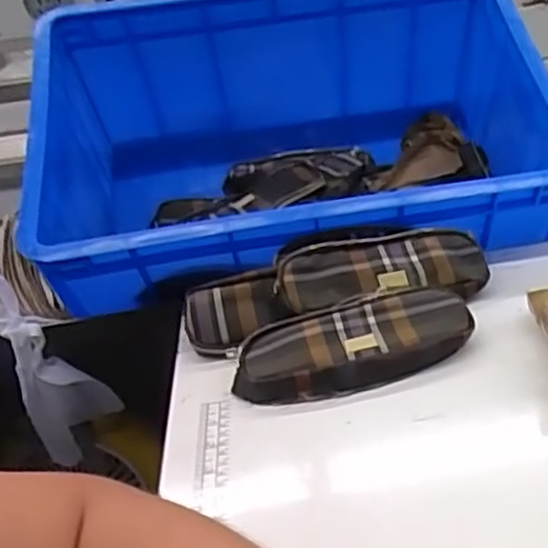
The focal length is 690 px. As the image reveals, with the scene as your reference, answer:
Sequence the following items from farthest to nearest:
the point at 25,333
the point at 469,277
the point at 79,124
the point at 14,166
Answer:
the point at 14,166, the point at 79,124, the point at 25,333, the point at 469,277

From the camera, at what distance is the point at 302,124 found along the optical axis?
95.1cm

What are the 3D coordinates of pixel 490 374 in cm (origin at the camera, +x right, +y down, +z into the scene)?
(16.2, 7.5, 49.5)

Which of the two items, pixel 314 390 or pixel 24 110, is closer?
pixel 314 390

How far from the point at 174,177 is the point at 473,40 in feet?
1.34

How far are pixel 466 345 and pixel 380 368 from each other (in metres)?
0.08

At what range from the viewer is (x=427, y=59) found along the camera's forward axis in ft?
2.97

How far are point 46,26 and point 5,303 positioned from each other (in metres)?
0.32

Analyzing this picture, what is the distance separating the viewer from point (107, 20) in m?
0.81

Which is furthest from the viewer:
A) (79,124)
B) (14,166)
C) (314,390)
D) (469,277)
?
(14,166)

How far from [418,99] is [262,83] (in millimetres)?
212

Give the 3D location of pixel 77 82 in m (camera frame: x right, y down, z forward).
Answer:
(-0.222, -0.216, 0.845)

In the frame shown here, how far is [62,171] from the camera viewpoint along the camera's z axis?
0.77m

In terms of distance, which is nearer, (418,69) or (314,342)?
(314,342)

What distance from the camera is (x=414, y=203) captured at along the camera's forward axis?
2.040 ft

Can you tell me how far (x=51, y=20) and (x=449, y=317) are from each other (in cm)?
55.8

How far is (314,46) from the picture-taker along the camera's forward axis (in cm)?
86.2

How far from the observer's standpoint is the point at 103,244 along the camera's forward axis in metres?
0.62

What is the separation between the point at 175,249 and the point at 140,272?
0.04 m

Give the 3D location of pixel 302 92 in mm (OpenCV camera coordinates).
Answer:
(39, -230, 912)

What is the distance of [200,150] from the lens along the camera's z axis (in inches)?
37.72

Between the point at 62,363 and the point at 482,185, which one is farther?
the point at 62,363

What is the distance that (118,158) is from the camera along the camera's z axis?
92.9cm
